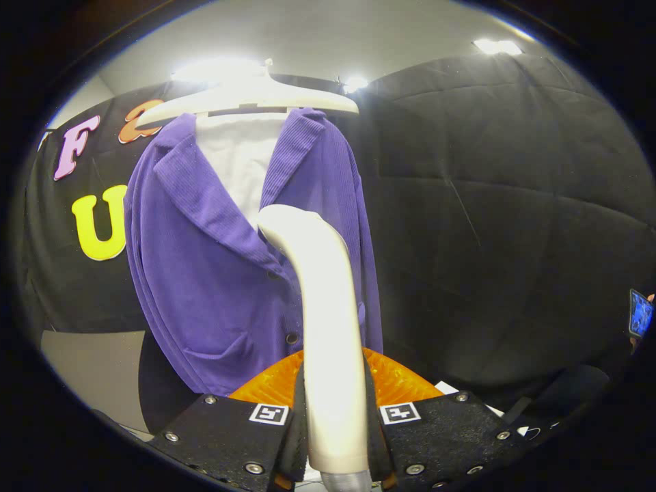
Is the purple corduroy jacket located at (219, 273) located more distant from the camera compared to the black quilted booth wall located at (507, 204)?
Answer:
No
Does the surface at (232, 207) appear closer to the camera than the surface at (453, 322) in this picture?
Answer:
Yes
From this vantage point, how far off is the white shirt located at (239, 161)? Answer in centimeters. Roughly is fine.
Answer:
Around 26 centimetres
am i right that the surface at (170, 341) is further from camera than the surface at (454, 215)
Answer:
No
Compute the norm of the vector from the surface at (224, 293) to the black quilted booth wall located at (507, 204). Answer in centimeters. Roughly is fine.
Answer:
Around 64 centimetres
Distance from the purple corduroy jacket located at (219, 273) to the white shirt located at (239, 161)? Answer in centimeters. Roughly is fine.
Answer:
Around 18 centimetres
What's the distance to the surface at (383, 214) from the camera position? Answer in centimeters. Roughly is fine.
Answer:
Around 84 centimetres
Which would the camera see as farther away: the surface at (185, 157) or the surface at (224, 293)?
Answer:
The surface at (224, 293)
